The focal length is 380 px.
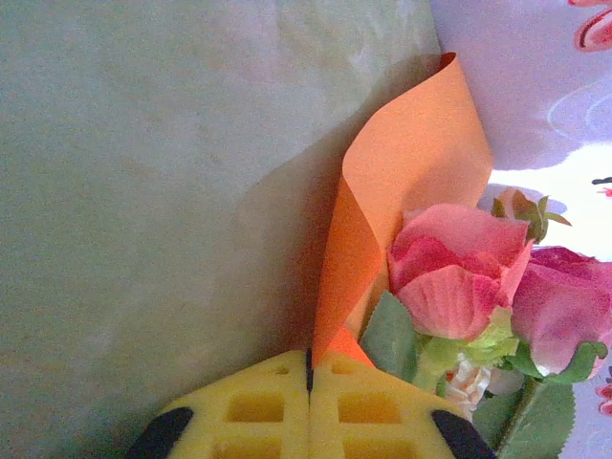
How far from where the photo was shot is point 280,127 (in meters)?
0.08

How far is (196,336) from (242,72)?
0.05 metres

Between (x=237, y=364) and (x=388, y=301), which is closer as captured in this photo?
(x=237, y=364)

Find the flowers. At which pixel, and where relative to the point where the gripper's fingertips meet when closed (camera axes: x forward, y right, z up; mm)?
[459, 268], offset (32, 51, 17)

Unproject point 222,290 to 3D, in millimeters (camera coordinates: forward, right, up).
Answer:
(76, -17, -12)

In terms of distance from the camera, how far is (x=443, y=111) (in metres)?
0.16

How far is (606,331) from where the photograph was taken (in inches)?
5.63

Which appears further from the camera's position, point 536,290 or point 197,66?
point 536,290

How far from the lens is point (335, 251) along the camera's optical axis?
99 millimetres

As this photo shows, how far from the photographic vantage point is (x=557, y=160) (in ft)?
0.75

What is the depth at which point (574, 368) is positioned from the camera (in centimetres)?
15.3

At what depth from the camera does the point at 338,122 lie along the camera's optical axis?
10.4cm

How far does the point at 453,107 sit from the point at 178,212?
0.15m

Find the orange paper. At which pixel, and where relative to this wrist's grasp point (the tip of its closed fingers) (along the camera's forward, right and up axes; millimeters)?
[411, 163], offset (49, 40, 55)

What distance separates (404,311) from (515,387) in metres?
0.10

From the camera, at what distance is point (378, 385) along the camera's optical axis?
72 millimetres

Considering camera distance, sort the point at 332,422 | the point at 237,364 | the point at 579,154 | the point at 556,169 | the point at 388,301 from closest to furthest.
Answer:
the point at 332,422, the point at 237,364, the point at 388,301, the point at 579,154, the point at 556,169

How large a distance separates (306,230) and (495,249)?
0.08m

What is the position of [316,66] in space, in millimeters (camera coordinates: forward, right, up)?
(91, 2, 40)
